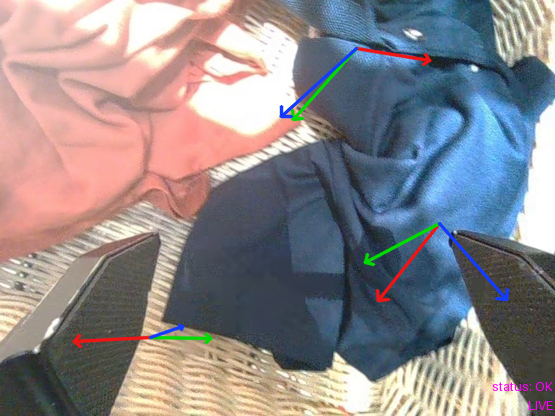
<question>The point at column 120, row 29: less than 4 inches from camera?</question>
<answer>no</answer>
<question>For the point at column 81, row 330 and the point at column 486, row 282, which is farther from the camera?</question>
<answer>point at column 486, row 282</answer>
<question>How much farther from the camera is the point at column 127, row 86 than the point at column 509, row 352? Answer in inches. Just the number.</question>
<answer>3.1</answer>
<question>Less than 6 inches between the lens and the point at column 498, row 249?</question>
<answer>yes</answer>
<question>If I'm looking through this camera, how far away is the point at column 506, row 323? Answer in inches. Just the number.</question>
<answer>3.2</answer>
